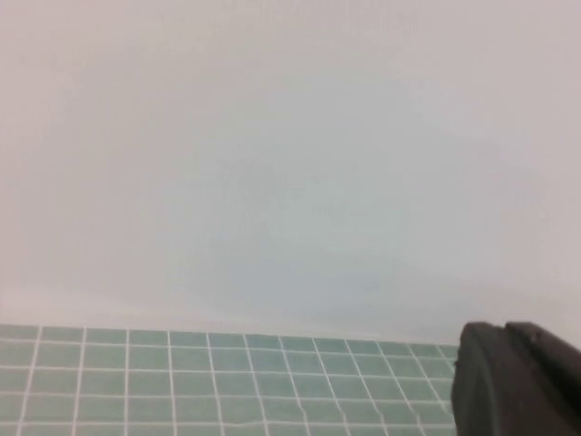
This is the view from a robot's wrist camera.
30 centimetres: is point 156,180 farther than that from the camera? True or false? true
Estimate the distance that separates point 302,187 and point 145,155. 18.2 centimetres
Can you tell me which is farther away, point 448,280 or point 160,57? point 448,280
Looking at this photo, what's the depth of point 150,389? 64.4 centimetres
